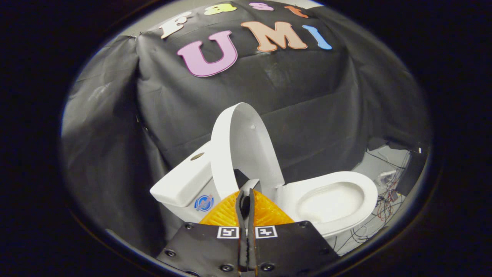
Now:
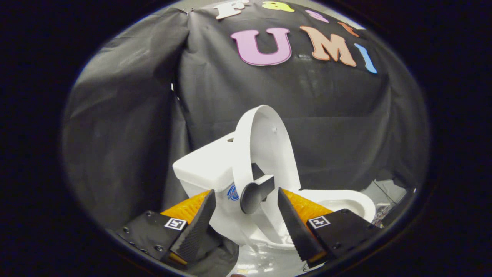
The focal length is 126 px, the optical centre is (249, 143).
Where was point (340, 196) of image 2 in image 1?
[329, 181]
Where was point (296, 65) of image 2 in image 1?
[245, 64]
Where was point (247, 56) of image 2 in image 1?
[196, 70]
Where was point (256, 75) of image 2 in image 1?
[209, 86]
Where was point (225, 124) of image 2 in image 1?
[195, 141]
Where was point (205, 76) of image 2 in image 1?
[163, 100]
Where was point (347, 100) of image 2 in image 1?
[308, 83]
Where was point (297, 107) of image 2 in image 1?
[257, 105]
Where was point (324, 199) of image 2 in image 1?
[313, 188]
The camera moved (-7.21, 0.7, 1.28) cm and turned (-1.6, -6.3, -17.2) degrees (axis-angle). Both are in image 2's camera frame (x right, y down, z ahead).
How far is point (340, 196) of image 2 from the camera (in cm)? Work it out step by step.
Match in image 1: (329, 181)
Lens distortion: too large to triangulate
Depth ≈ 39.8 cm
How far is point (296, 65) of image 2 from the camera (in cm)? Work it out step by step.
Match in image 1: (245, 64)
Lens distortion: too large to triangulate
Depth ≈ 51.3 cm
